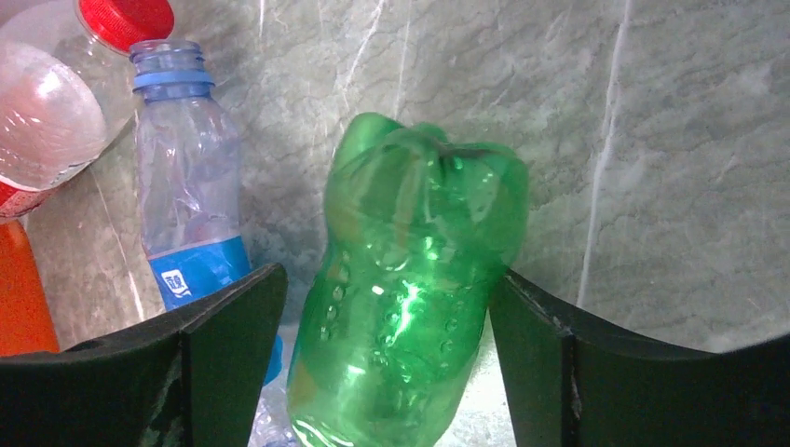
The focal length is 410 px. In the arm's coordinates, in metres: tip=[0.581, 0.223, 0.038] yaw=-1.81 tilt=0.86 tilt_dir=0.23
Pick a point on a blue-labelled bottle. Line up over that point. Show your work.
Blue-labelled bottle: at (187, 135)
Going straight down, the gripper lands at: (386, 272)
Gap right in the picture ≈ -0.091 m
Gap up in the picture ≈ 0.052 m
Picture right, in the arm's axes = (cos(yaw), sin(yaw)) = (cos(-1.81), sin(-1.81)) = (-0.237, -0.972)
Picture up, in the arm's axes = (-sin(yaw), cos(yaw)) = (0.972, -0.237)
Move = gap right * picture right + gap up * picture up = -0.091 * (-0.237, -0.972) + 0.052 * (0.972, -0.237) = (0.072, 0.076) m
Goal = tip + move = (0.581, 0.223) + (0.072, 0.076) = (0.653, 0.299) m
Distance to move = sqrt(0.072^2 + 0.076^2) = 0.105 m
Lined up before the move (within 0.02 m)? 0.105 >= 0.02, so no
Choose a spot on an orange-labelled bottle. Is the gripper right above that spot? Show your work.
Orange-labelled bottle: at (25, 320)
Going straight down, the gripper lands at: (386, 272)
Gap right in the picture ≈ -0.306 m
Gap up in the picture ≈ -0.074 m
Picture right, in the arm's axes = (cos(yaw), sin(yaw)) = (cos(-1.81), sin(-1.81)) = (-0.237, -0.972)
Picture up, in the arm's axes = (-sin(yaw), cos(yaw)) = (0.972, -0.237)
Move = gap right * picture right + gap up * picture up = -0.306 * (-0.237, -0.972) + (-0.074) * (0.972, -0.237) = (0.001, 0.315) m
Goal = tip + move = (0.581, 0.223) + (0.001, 0.315) = (0.582, 0.538) m
Distance to move = sqrt(0.001^2 + 0.315^2) = 0.315 m
Lined up (within 0.02 m)? 0.315 >= 0.02, so no
